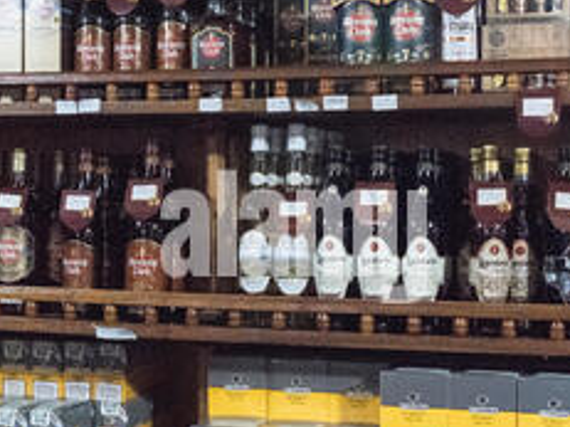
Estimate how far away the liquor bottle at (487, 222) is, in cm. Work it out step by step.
Edges: (491, 144), (489, 302)
Actual span ~ 32.3 cm
Span in pixels = sqrt((491 - 489)**2 + (302 - 144)**2) = 158 px
Focal length ~ 1060 px
Depth = focal length * actual span / span in pixels = 1060 * 32.3 / 158 = 216.7 cm
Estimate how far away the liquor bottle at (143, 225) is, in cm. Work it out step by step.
Edges: (146, 143), (145, 291)
Actual span ~ 32.7 cm
Span in pixels = sqrt((146 - 145)**2 + (291 - 143)**2) = 148 px
Depth = focal length * actual span / span in pixels = 1060 * 32.7 / 148 = 234.2 cm
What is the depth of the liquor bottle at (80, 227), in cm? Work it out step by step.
Edges: (81, 150), (81, 288)
Actual span ~ 31.1 cm
Span in pixels = 288 - 150 = 138 px
Depth = focal length * actual span / span in pixels = 1060 * 31.1 / 138 = 238.9 cm
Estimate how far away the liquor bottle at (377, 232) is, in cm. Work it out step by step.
Edges: (375, 146), (379, 299)
Actual span ~ 32.2 cm
Span in pixels = sqrt((379 - 375)**2 + (299 - 146)**2) = 153 px
Depth = focal length * actual span / span in pixels = 1060 * 32.2 / 153 = 223.1 cm
